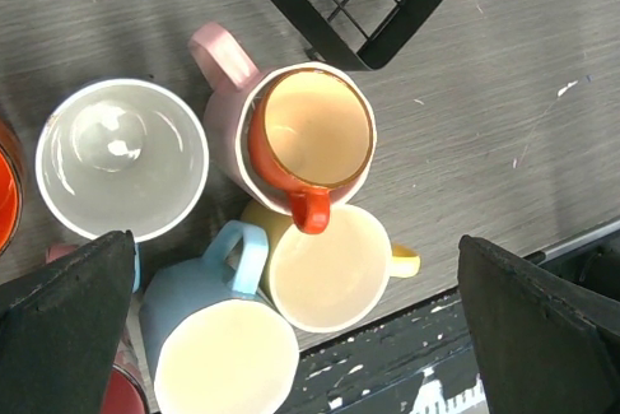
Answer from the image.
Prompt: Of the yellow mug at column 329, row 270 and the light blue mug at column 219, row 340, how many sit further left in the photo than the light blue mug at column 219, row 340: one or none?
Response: none

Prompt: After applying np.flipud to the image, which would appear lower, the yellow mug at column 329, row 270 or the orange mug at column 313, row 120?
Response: the orange mug

